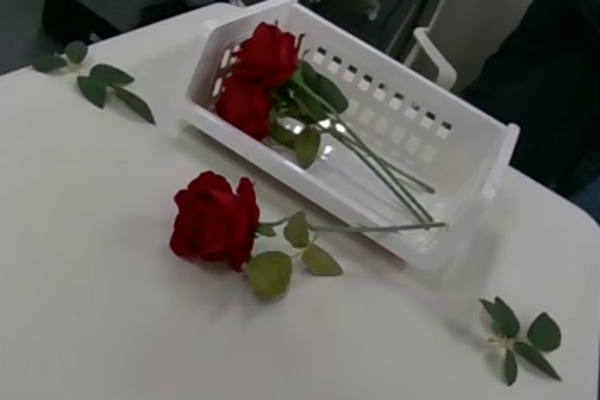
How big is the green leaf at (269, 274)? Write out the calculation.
True size ≈ 4.5 cm
Edges: (269, 253), (269, 299)
Apparent size = 299 - 253 = 46 px
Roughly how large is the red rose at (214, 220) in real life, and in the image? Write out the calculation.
True size ≈ 8.1 cm
Edges: (207, 261), (223, 176)
Apparent size = √((223 - 207)² + (261 - 176)²) = 86 px
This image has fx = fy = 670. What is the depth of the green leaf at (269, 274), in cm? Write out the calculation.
Distance from the camera = focal length × true size / apparent size = 670 × 4.5 / 46 = 65.5 cm
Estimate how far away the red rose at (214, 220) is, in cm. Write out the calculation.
Distance from the camera = focal length × true size / apparent size = 670 × 8.1 / 86 = 63.1 cm
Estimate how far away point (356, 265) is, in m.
0.713
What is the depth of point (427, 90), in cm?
88.4
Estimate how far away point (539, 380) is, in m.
0.682
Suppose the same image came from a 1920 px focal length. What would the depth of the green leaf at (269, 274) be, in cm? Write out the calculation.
Distance from the camera = focal length × true size / apparent size = 1920 × 4.5 / 46 = 187.8 cm
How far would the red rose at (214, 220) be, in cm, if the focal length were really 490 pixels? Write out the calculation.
Distance from the camera = focal length × true size / apparent size = 490 × 8.1 / 86 = 46.2 cm
